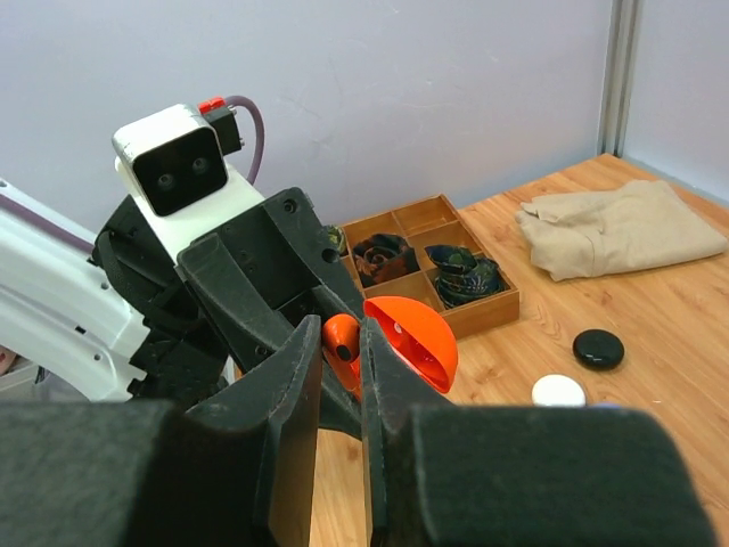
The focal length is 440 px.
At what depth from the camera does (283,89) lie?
0.601 meters

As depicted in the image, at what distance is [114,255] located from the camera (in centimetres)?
27.1

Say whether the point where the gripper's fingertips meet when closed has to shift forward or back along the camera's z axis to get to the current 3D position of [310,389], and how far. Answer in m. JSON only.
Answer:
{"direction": "back", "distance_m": 0.049}

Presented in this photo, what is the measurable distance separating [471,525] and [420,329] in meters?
0.126

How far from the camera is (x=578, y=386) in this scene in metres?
0.436

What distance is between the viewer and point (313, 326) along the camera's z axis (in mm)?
133

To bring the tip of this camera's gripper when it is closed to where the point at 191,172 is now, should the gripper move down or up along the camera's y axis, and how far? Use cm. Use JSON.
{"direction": "up", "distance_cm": 6.7}

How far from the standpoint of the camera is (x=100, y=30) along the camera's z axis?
507 mm

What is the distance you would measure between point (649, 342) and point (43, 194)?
76.4 centimetres

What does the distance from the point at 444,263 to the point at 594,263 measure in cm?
19.1

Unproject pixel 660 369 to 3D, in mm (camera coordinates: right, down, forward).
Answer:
(306, 102, 449)

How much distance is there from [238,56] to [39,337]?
40.8 centimetres

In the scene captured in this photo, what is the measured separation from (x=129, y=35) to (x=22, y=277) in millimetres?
360

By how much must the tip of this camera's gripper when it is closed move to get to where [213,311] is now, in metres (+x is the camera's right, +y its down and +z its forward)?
(-0.063, 0.000, 0.058)

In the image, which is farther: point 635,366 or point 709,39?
point 709,39

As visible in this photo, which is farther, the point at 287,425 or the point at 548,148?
the point at 548,148

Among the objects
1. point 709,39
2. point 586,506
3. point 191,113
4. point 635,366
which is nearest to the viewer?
point 586,506

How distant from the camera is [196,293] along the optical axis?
20.8 centimetres

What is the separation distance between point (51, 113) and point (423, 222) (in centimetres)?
52.5

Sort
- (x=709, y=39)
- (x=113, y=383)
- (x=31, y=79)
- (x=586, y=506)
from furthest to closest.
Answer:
(x=709, y=39)
(x=31, y=79)
(x=113, y=383)
(x=586, y=506)

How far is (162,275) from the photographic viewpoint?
0.931ft

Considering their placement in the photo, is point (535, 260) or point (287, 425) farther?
point (535, 260)

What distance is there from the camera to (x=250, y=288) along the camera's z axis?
0.665 ft

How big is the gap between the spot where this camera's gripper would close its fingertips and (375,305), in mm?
24

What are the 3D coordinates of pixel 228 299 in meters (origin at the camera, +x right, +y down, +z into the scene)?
(-0.060, 0.013, 0.199)

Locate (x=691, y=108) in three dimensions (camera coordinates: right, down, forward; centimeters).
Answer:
(48.2, -23.6, 63.9)

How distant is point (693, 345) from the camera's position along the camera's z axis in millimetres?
460
